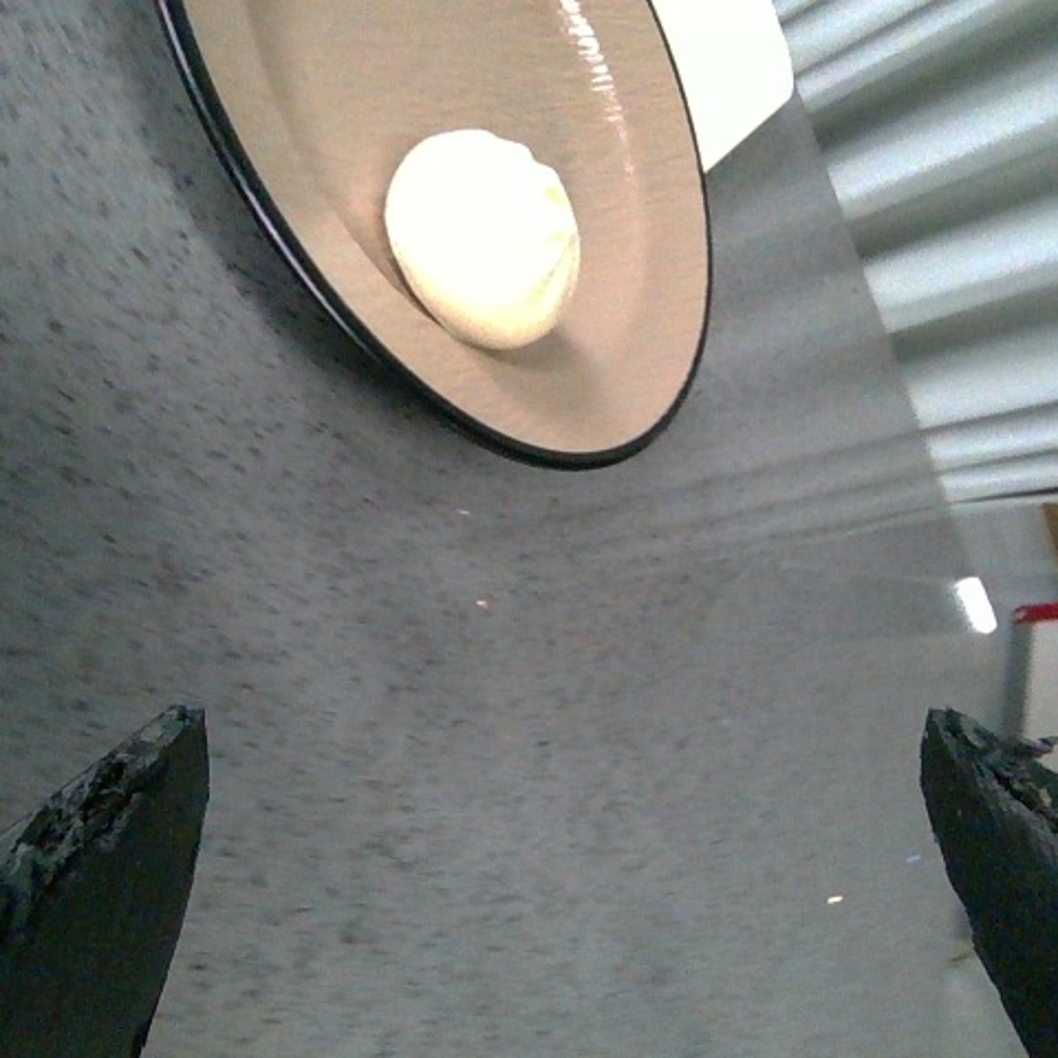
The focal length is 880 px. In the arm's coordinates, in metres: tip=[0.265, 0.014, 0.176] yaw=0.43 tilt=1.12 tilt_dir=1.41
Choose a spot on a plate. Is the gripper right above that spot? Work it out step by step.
Plate: at (316, 93)
Spot straight below the gripper: (67, 770)
Gap right in the picture ≈ 0.026 m
Gap up in the picture ≈ 0.175 m
Picture right, in the arm's axes = (cos(yaw), sin(yaw)) = (cos(0.43), sin(0.43)) = (0.909, 0.417)
Picture up, in the arm's axes = (-sin(yaw), cos(yaw)) = (-0.417, 0.909)
Move = gap right × picture right + gap up × picture up = 0.026 × (0.909, 0.417) + 0.175 × (-0.417, 0.909) = (-0.049, 0.170) m
Target = tip + move = (0.265, 0.014) + (-0.049, 0.170) = (0.216, 0.184) m
Distance to move = √((-0.049)² + 0.170²) = 0.177 m
Lined up (within 0.02 m)? 0.177 ≥ 0.02, so no
